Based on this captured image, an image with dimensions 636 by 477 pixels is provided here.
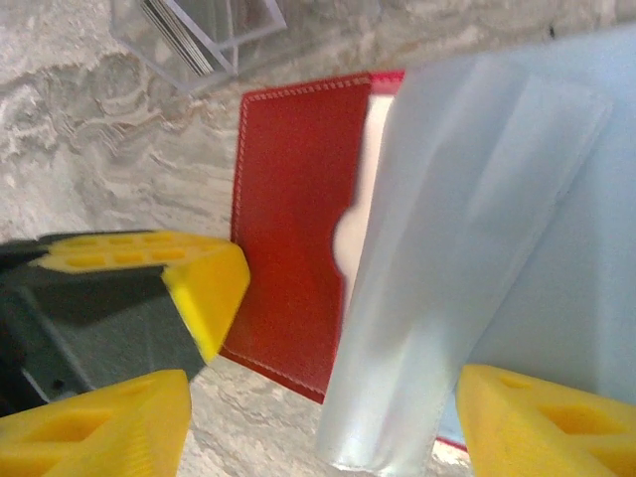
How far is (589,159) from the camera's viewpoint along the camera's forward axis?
0.085 m

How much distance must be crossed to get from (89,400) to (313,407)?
0.256 feet

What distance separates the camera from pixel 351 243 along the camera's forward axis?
12.3 centimetres

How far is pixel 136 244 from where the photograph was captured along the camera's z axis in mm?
136

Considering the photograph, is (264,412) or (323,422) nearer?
(323,422)

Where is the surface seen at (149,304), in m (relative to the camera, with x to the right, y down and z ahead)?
(-0.049, 0.019, 0.111)

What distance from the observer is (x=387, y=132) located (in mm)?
109

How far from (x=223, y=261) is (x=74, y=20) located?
219 mm

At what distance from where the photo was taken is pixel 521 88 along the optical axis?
0.087 m

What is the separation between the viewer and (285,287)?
0.138 meters

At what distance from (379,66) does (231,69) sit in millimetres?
66

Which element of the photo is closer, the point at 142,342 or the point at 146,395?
the point at 146,395

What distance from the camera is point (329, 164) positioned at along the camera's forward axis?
0.417ft

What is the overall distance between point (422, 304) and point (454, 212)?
0.078 feet

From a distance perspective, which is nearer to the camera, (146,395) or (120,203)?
(146,395)

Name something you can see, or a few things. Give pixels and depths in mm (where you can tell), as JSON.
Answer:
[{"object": "raised clear pockets", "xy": [446, 278]}, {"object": "credit cards", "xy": [179, 36], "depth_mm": 134}]

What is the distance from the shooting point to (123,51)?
21.0 cm

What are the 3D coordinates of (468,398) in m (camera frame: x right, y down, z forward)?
(0.034, 0.037, 0.088)
